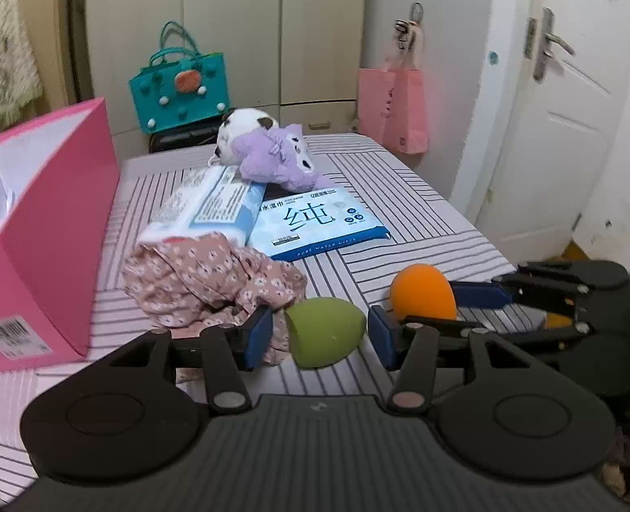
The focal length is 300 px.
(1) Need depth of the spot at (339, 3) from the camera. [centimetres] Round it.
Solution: 87
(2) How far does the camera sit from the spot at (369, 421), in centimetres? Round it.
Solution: 5
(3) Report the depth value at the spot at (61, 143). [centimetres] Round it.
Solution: 16
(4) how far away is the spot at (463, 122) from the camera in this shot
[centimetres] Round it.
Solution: 70
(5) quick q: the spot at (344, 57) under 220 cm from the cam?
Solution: yes
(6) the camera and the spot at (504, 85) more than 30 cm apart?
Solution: yes
